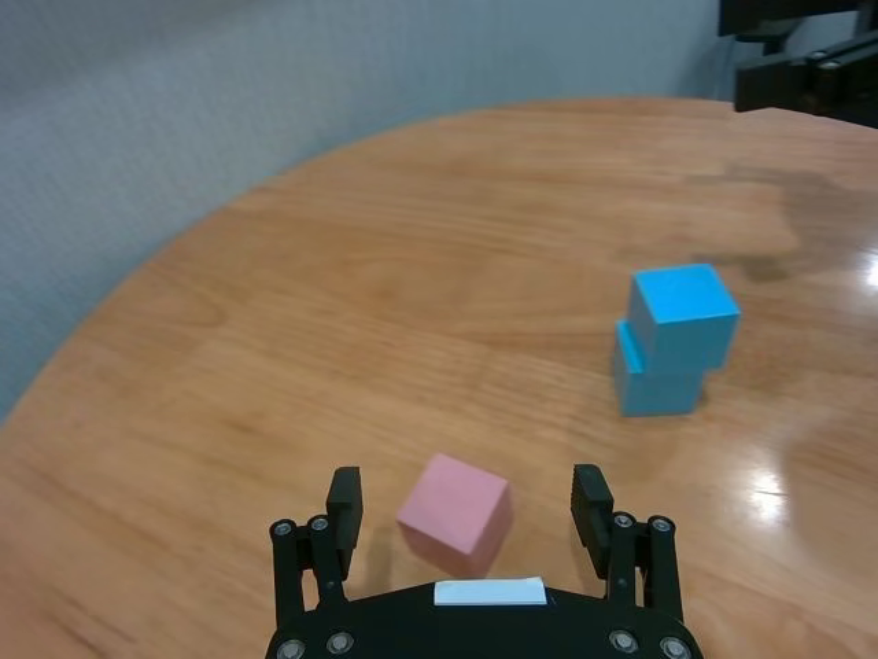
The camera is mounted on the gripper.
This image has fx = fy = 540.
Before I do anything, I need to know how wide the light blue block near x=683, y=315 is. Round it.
~0.04 metres
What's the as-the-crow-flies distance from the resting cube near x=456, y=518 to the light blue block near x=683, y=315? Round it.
~0.11 metres
